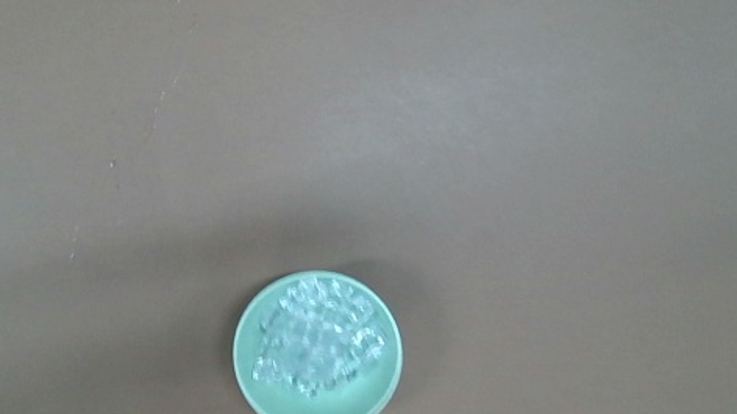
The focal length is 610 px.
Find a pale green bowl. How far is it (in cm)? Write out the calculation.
Location: (247, 363)
Endpoints: (236, 379), (396, 328)
Apparent span = √((396 - 236)² + (379 - 328)²) = 168 px
True span ≈ 13.7 cm
Distance = focal length · true span / apparent span = 610 · 13.7 / 168 = 49.7 cm
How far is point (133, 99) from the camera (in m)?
0.510
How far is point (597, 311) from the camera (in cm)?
52.8
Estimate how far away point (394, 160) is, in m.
0.515
